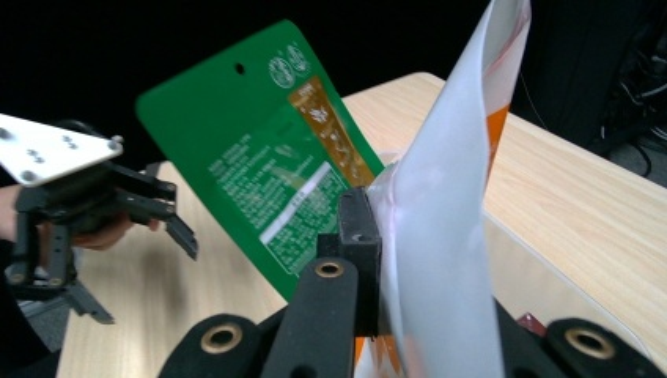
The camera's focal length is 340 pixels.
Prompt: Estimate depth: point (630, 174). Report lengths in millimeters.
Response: 372 mm

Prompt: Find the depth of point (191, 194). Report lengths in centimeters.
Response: 47.1 cm

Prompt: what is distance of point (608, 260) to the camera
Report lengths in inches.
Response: 11.8 in

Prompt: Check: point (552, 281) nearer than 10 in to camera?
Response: yes

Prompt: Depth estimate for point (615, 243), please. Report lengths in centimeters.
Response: 31.1 cm

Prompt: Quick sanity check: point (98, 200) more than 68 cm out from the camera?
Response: no

